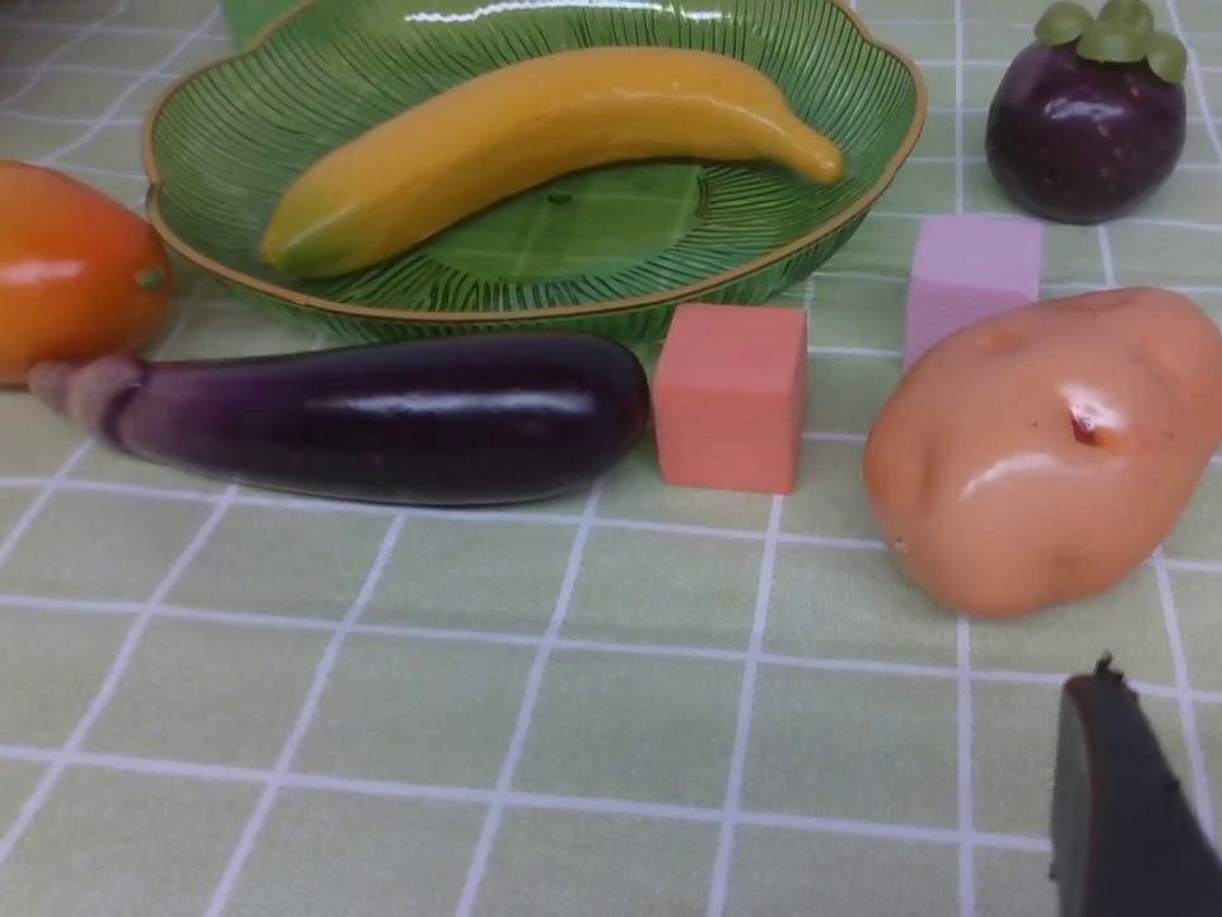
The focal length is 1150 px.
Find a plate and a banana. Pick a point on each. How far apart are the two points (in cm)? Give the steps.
Plate: pixel (625, 240), depth ≈ 37.2 cm
Banana: pixel (568, 112), depth ≈ 36.3 cm
Gap across the image ≈ 4.1 cm
Depth gap = 37.2 - 36.3 = 0.9 cm
Straight-line distance = √(gap across the image² + depth gap²) = √(4.1² + 0.9²) = 4.2 cm
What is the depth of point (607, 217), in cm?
38.0
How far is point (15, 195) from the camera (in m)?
0.299
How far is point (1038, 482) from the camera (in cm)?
22.7
